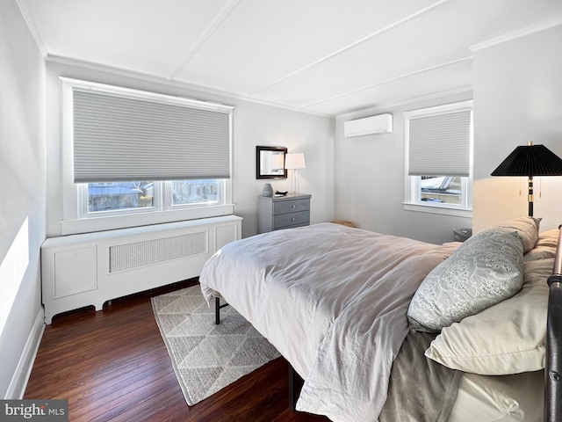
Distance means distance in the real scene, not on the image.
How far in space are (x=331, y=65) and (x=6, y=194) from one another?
278 centimetres

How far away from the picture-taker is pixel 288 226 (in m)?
4.06

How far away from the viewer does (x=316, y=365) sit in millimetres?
1138

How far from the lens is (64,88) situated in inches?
106

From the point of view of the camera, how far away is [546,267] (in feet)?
3.47

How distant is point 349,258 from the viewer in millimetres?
1838

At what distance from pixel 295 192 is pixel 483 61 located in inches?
113

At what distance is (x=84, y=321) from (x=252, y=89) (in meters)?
3.18

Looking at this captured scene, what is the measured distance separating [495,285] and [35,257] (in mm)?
3004

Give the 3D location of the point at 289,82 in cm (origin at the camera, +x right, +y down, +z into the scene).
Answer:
(10, -156, 332)

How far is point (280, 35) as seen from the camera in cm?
221

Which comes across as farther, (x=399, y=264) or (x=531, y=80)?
(x=531, y=80)

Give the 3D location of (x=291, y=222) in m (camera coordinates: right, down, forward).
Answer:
(0.16, 0.18, 4.09)

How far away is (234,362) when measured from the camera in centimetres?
195

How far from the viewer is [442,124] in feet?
12.0

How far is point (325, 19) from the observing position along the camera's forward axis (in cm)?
199

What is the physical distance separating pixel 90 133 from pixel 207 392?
270 cm

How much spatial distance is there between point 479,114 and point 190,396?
122 inches

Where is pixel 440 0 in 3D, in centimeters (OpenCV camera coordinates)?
(103, -135, 176)

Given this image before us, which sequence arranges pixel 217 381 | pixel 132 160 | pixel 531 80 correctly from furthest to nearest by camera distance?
pixel 132 160, pixel 531 80, pixel 217 381

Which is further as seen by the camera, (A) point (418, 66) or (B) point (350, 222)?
(B) point (350, 222)

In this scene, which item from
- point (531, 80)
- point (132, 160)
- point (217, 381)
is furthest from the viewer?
point (132, 160)
